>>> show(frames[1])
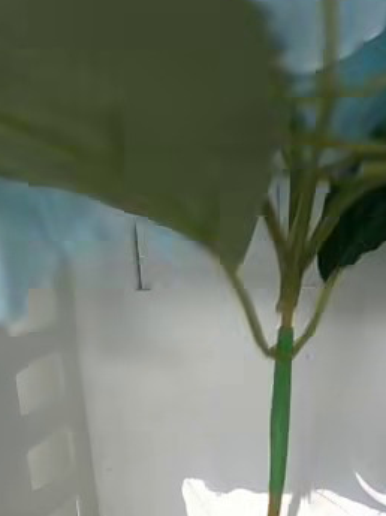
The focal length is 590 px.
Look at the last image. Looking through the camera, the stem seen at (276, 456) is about 17.9 centimetres away.
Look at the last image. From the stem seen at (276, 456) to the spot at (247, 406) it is 1.8 centimetres.
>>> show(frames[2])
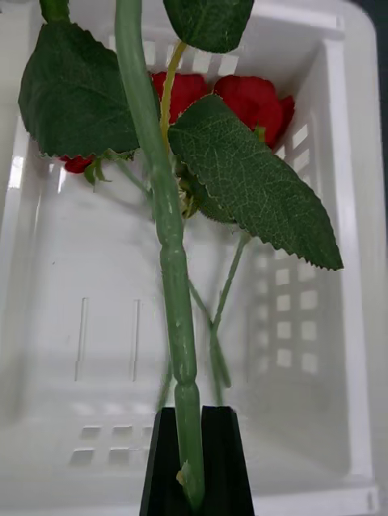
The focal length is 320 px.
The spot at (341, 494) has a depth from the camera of 19.0 centimetres.
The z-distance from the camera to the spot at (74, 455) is 21.9 centimetres.
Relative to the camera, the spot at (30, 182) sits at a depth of 27.5 centimetres.
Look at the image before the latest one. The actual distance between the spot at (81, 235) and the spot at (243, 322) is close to 5.8 centimetres.
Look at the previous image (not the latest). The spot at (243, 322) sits 18.3 centimetres from the camera.
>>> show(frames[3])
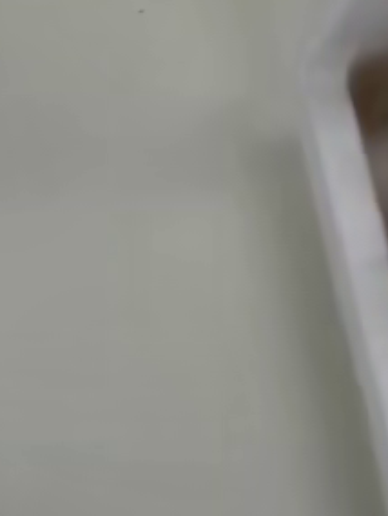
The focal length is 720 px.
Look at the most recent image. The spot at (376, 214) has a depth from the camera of 19.5 centimetres.
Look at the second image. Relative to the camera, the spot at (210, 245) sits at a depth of 31.5 centimetres.
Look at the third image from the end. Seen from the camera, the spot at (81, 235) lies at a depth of 18.7 centimetres.
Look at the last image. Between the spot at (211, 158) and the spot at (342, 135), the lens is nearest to the spot at (342, 135).
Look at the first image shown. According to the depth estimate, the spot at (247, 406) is 18.5 centimetres from the camera.
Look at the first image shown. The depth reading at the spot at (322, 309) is 17.1 centimetres.
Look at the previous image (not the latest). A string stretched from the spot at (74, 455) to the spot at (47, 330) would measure 10.6 centimetres.
